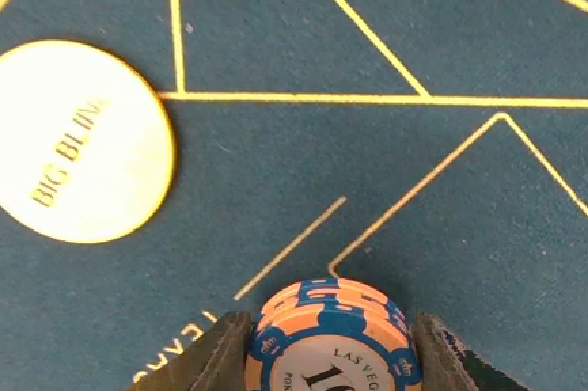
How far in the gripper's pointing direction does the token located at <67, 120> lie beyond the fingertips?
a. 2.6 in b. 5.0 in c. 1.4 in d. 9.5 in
c
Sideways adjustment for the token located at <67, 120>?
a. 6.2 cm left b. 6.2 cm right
a
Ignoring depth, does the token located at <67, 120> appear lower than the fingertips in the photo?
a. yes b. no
b
